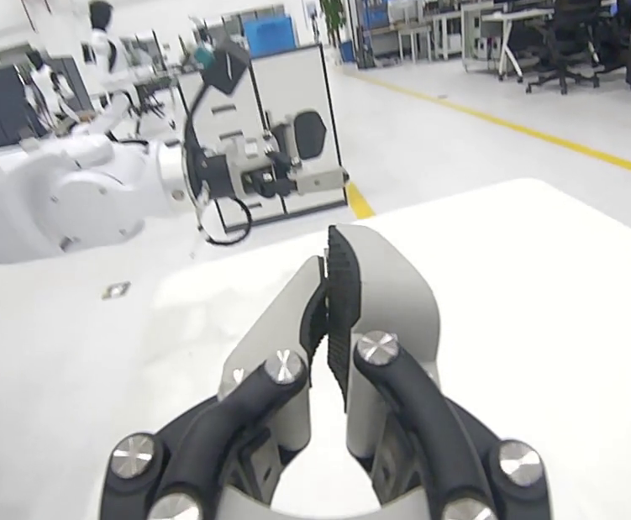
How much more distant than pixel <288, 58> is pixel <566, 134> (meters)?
around 0.51 m
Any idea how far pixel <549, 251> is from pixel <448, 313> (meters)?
around 0.16 m
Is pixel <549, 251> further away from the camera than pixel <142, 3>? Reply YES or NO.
NO
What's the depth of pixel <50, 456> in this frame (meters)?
around 1.35 m
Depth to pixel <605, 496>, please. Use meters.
around 0.23 m
